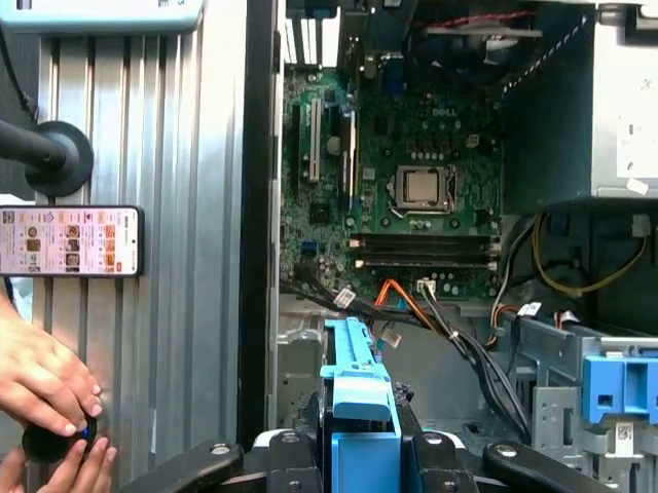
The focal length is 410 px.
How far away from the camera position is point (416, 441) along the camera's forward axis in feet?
0.362

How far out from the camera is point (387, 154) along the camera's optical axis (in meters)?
0.437

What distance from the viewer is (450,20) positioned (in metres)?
0.298

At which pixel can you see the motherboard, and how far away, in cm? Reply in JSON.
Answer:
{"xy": [411, 184], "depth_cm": 43.4}

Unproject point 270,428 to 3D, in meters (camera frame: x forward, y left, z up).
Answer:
(0.286, 0.041, -0.126)

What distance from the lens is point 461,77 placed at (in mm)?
384

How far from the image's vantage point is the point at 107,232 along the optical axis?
0.437 metres

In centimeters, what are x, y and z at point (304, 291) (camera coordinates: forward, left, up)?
(38.6, 2.3, -3.8)

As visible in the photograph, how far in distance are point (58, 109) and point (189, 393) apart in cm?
35.1

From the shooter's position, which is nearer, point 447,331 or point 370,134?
point 447,331

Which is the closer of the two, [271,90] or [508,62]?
[271,90]

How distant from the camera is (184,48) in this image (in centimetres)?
45.1

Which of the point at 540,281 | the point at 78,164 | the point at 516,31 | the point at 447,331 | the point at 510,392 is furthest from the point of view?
the point at 78,164

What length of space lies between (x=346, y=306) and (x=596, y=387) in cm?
20.0

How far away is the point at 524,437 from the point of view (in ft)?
1.078

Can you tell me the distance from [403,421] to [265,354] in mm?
163

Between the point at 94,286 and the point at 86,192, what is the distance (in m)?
0.105

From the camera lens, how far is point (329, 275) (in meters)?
0.434
